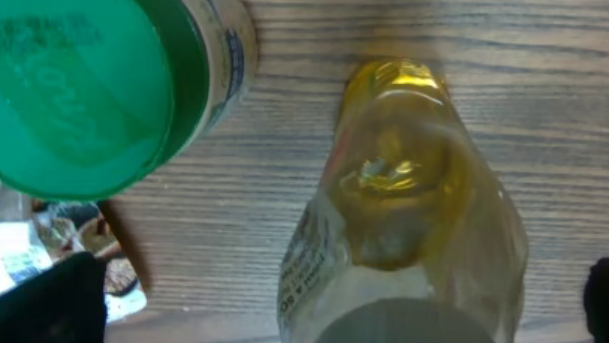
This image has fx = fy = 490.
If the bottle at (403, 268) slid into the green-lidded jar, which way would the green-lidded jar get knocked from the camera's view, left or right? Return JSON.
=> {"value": "left"}
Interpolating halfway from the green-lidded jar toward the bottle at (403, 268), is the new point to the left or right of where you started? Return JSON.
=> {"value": "right"}
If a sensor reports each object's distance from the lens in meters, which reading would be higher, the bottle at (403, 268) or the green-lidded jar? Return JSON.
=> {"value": "the green-lidded jar"}
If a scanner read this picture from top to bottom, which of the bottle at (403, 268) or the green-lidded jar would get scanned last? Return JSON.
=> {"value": "the bottle"}
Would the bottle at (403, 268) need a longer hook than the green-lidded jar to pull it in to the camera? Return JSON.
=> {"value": "no"}
